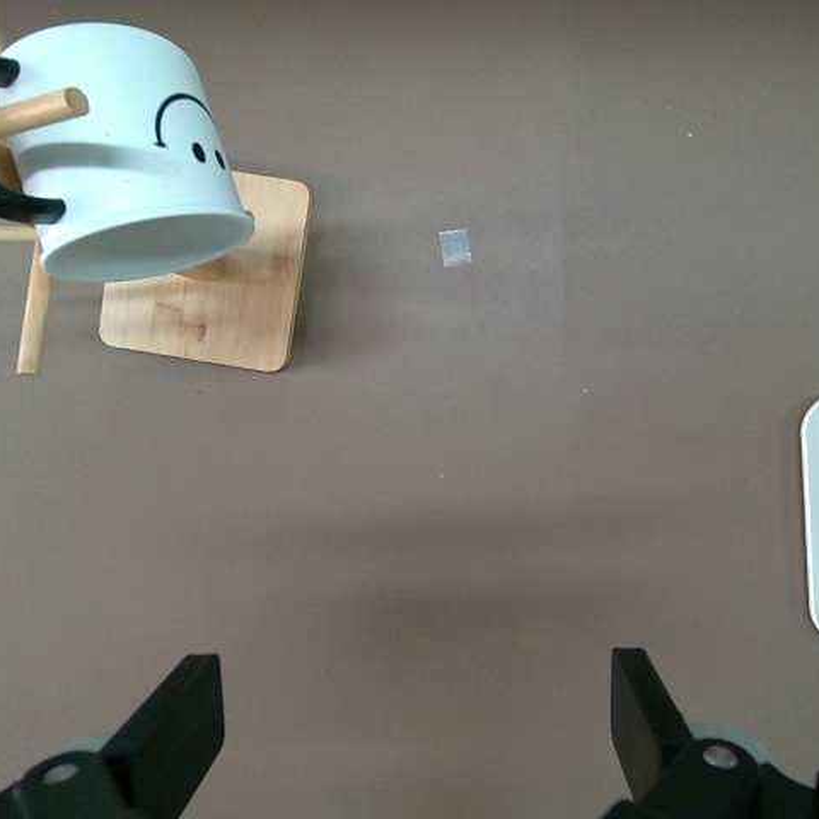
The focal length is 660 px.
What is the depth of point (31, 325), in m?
0.325
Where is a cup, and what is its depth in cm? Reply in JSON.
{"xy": [128, 197], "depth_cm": 26.4}
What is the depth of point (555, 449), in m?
0.565
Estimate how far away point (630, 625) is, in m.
0.573
